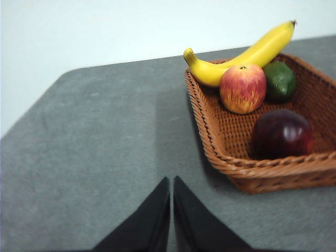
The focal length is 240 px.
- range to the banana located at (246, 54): 0.406 m.
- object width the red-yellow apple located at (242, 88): 0.067 m.
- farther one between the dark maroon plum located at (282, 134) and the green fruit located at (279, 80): The green fruit.
